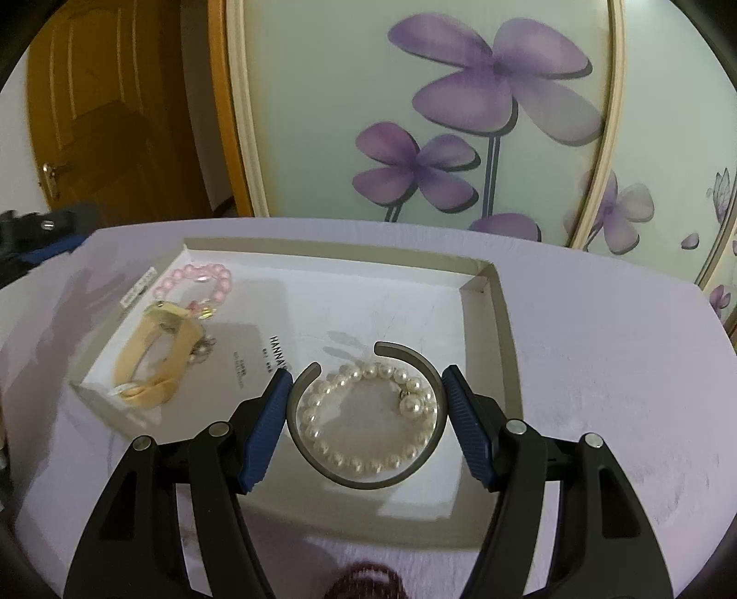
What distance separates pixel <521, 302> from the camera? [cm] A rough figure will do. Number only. 21
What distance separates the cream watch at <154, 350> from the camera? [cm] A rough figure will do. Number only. 17
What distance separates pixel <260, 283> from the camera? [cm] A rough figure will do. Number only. 23
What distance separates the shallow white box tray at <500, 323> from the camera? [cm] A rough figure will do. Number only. 17
